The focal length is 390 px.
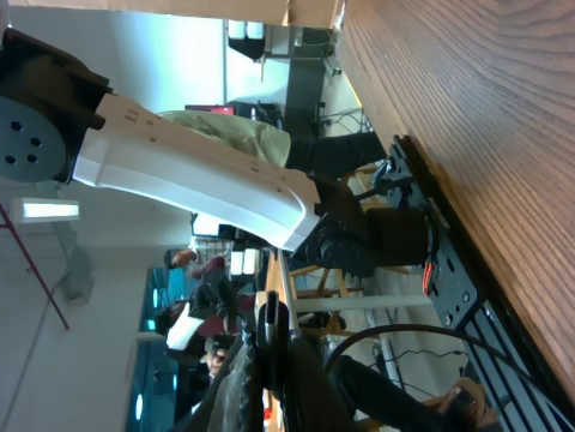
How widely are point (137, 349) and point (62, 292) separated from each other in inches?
34.54

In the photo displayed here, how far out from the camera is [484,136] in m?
0.352

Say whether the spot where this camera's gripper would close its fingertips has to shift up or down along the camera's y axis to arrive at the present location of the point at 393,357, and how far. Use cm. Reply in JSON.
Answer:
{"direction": "down", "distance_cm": 75.2}

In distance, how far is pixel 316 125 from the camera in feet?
11.488

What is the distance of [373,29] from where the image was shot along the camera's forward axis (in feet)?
1.988

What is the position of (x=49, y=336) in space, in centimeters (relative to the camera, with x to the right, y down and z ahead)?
(-204.9, 103.8, 330.7)

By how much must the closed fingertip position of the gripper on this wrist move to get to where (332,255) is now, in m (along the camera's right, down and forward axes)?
(0.042, 0.001, 0.258)

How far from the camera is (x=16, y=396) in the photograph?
9.718 feet

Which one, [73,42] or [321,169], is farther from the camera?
[73,42]

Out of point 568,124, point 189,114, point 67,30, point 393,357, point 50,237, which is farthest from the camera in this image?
point 50,237

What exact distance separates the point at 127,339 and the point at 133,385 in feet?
1.345

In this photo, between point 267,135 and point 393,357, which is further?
point 393,357

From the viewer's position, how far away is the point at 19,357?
3.062m

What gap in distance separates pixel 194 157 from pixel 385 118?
0.359 m

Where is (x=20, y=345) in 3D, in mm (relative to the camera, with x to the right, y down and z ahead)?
(-2154, 1041, 3095)

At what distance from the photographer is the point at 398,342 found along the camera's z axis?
211.3cm

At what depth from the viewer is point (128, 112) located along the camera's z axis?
0.289 meters

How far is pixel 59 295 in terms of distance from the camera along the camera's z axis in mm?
3511

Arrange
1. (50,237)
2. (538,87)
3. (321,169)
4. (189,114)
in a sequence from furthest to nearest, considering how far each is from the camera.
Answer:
(50,237) → (321,169) → (189,114) → (538,87)

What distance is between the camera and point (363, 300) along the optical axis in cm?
172.8

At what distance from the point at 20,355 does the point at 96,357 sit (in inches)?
21.97

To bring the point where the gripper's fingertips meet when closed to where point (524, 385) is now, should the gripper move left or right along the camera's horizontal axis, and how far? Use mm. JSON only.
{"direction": "right", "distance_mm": 177}

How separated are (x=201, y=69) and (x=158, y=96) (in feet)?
1.441

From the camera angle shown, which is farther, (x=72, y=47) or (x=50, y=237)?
(x=50, y=237)

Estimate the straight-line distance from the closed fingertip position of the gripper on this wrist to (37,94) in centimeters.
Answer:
24.3

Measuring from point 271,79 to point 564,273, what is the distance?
3.319 meters

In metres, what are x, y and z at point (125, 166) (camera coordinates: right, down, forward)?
(-0.119, -0.036, 0.282)
